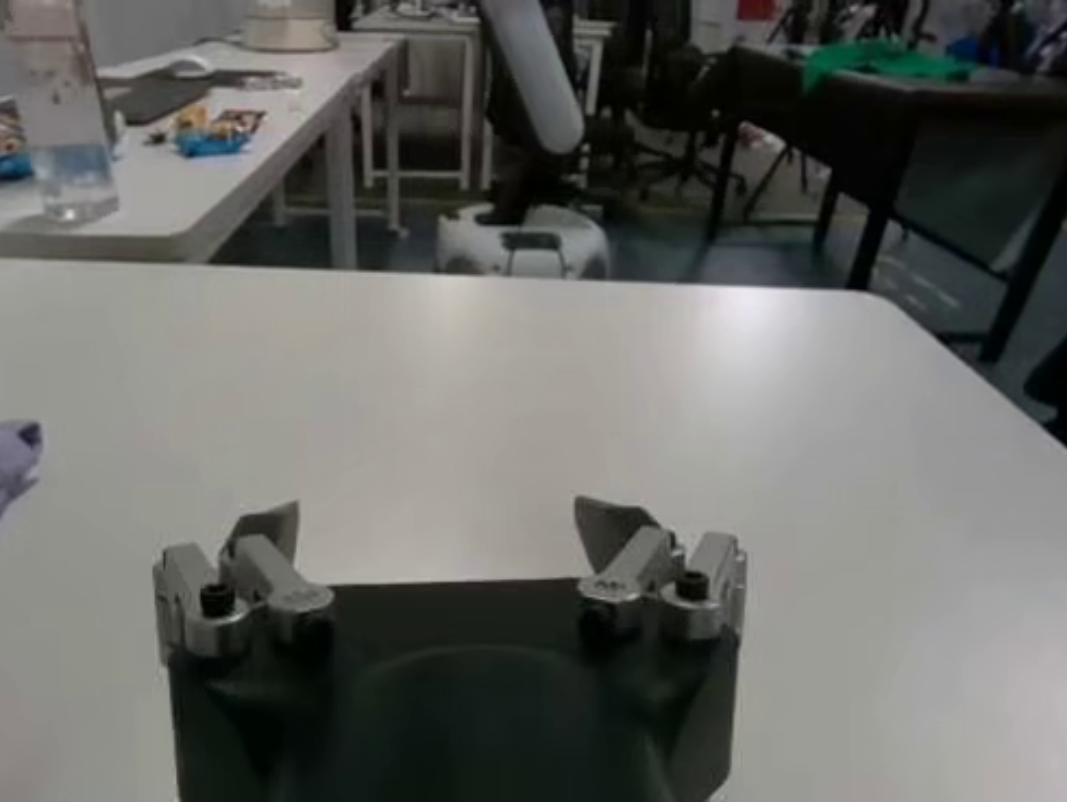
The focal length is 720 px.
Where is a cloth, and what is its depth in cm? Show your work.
Position in the image: (880, 57)
Endpoints: (805, 67), (948, 58)
Size in pixels = √((948 − 805)² + (67 − 58)²) = 143 px
Actual size ≈ 45.3 cm
Depth = focal length × actual size ÷ size in pixels = 720 × 45.3 ÷ 143 = 228.1 cm
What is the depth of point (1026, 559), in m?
0.33
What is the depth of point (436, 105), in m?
5.09
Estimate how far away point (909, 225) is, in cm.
238.6
